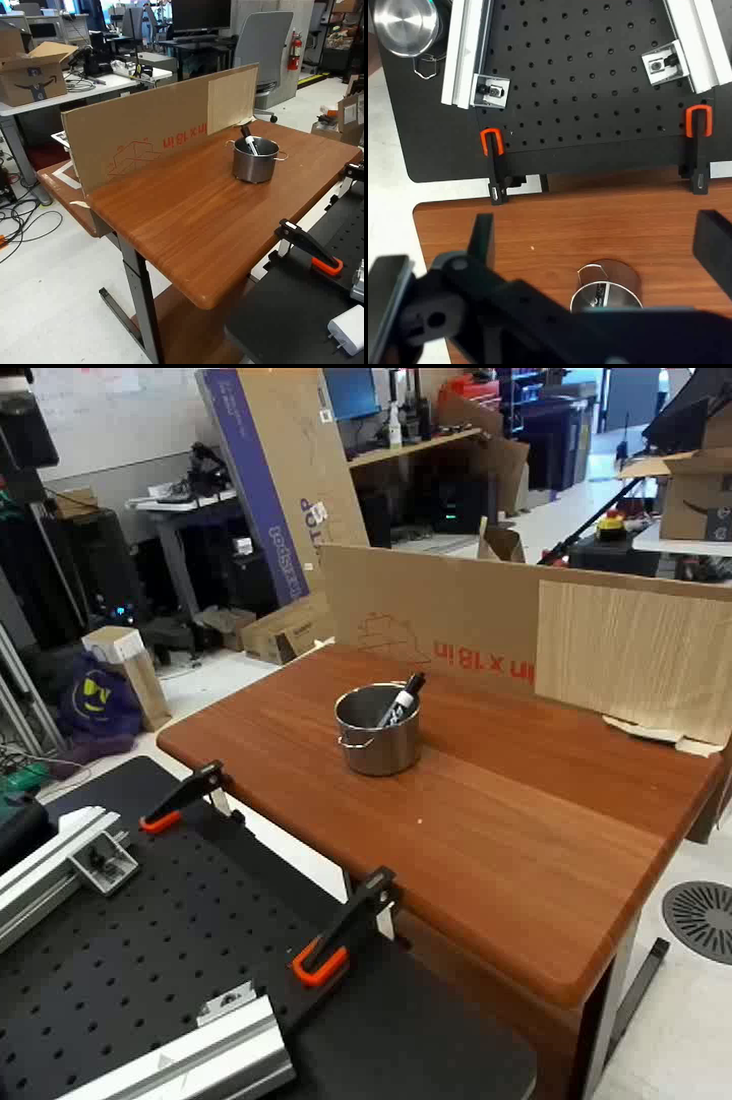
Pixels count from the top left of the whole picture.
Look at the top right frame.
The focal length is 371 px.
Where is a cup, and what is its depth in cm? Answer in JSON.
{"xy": [620, 274], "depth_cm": 49.5}
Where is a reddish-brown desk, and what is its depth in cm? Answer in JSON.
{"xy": [638, 227], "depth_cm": 50.9}
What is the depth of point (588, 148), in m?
0.51
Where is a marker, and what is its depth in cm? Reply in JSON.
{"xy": [601, 296], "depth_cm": 47.1}
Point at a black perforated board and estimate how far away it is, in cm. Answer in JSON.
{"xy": [562, 66], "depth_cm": 48.5}
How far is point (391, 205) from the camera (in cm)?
170.0
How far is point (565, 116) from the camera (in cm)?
50.2
